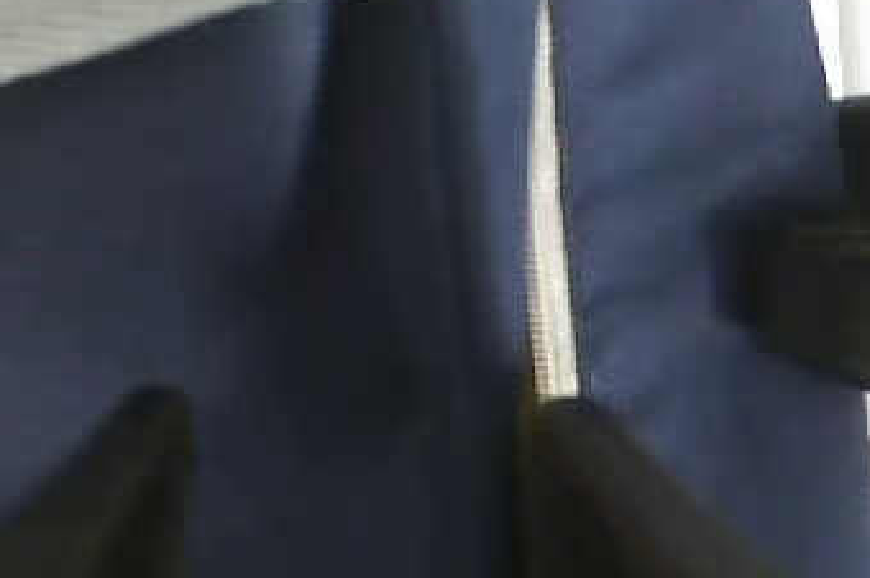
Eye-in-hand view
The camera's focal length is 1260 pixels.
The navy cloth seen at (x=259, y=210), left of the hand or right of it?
Horizontally, the navy cloth seen at (x=259, y=210) is offset from the gripper to the left.
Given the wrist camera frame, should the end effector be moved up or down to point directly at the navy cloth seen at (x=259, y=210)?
Seen from the hand camera, aiming at the navy cloth seen at (x=259, y=210) calls for a shift up.
